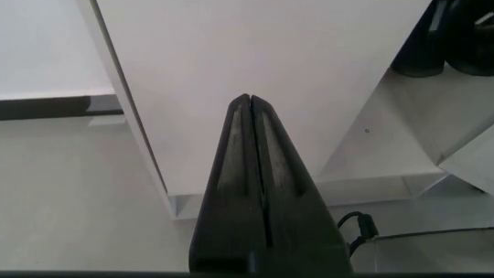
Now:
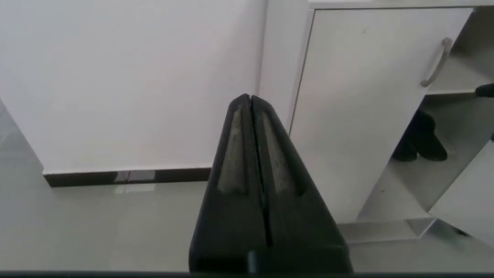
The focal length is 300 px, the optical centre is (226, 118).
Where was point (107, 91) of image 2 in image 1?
out of view
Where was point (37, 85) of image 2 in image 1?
out of view
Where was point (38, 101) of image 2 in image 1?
out of view
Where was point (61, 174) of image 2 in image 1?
out of view
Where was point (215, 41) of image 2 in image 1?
out of view
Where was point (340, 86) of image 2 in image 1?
out of view
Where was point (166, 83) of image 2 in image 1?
out of view
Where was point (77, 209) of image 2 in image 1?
out of view
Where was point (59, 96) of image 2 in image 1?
out of view
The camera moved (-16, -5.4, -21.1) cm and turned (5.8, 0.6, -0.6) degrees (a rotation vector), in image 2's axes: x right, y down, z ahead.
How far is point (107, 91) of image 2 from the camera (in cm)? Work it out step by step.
Same point in image 1: out of view, so can't triangulate
Depth ≈ 59.8 cm
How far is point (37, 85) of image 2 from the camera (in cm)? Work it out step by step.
Same point in image 1: out of view, so can't triangulate
Depth ≈ 57.4 cm
